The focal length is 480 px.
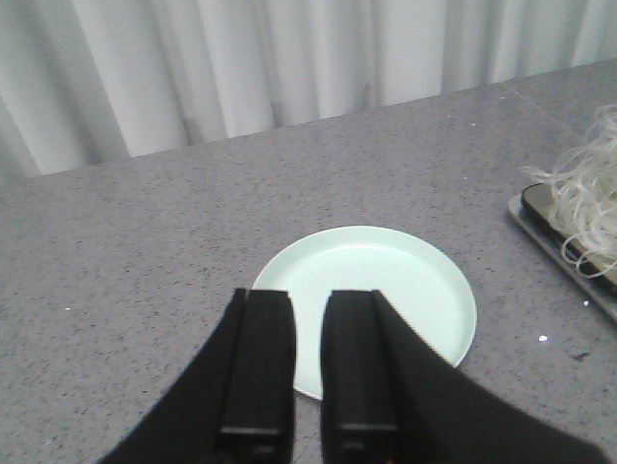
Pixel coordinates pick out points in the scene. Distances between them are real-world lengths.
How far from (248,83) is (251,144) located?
0.08 metres

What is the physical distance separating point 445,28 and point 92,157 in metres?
0.51

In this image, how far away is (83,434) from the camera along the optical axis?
1.176 feet

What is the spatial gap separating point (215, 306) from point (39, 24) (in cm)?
40.3

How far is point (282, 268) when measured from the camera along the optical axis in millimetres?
444

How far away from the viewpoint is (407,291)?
16.54 inches

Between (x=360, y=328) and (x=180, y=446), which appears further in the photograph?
(x=360, y=328)

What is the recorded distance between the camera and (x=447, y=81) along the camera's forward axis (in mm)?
702

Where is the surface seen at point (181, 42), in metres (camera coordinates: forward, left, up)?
(0.607, 0.161, 0.240)

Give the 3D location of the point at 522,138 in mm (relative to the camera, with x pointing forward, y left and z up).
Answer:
(586, -260, 114)

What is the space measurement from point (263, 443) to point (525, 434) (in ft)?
0.12

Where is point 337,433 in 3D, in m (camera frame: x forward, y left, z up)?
(0.077, -0.004, -0.031)

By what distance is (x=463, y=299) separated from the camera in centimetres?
39.2

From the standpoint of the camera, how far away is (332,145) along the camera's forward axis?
620mm

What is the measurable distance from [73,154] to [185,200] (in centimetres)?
19.7

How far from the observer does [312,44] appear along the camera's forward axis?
62.0 centimetres

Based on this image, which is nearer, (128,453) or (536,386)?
(128,453)

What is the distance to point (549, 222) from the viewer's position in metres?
0.42

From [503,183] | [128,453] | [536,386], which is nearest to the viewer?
[128,453]

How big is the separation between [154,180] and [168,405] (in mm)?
562

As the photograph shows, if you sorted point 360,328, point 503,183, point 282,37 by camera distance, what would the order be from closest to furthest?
point 360,328 → point 503,183 → point 282,37

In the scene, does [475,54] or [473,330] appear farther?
[475,54]

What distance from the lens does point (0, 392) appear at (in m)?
0.39
